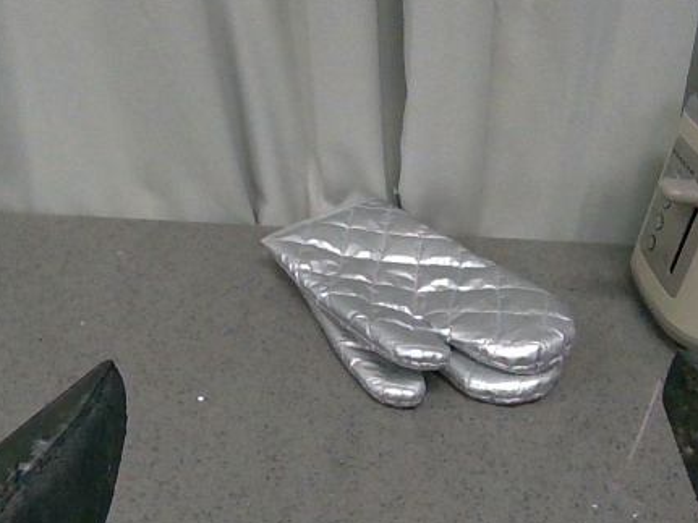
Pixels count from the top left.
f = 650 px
- depth check: pixel (684, 182) vs pixel (99, 489), which is farther
- Pixel (684, 182) is the more distant one.
- Give me the range from the camera to pixel (164, 416).
- Close to 469 mm.
- In the actual world, pixel (684, 182) is how far from pixel (190, 421)?
- About 420 mm, straight-line.
- From where this photo was taken, how far away is pixel (188, 141)?
- The depth is 654 mm.
- depth from camera for pixel (371, 89)
- About 606 mm.
- What's the range from the camera to pixel (190, 421)?
- 466 mm, roughly.
- What's the distance to pixel (178, 248) from the camera position?
- The camera is 660 mm from pixel (178, 248).
